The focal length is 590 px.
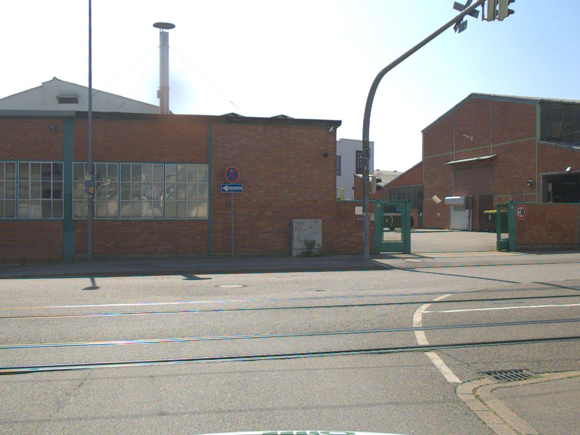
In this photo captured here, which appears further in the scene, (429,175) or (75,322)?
(429,175)

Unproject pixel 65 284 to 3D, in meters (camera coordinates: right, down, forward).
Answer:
(-5.80, 1.64, 15.00)

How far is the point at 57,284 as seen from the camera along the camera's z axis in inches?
580

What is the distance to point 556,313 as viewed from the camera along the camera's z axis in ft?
29.7

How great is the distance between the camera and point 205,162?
72.1 ft

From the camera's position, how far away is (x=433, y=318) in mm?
8680

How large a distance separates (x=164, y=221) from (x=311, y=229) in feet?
18.2

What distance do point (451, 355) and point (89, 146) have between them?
687 inches

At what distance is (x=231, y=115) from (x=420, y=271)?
10.6 metres

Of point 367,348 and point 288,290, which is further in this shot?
point 288,290

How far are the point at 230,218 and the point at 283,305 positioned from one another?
1224 centimetres

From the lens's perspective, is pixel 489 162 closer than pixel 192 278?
No

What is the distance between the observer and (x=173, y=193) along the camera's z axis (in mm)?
21730

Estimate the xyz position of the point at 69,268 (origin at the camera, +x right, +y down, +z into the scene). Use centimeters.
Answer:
(-743, 162, 1951)

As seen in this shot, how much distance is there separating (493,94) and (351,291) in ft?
97.9

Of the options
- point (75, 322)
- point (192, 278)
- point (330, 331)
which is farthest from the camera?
point (192, 278)

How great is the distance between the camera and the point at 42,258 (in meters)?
20.8

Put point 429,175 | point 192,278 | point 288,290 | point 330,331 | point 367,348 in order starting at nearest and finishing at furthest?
1. point 367,348
2. point 330,331
3. point 288,290
4. point 192,278
5. point 429,175

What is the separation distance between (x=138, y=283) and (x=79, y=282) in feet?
6.76

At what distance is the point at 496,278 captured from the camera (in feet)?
48.8

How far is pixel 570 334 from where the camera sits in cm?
758

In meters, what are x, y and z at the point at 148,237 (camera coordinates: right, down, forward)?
(-5.22, 0.71, 21.53)

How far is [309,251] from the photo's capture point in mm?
22394
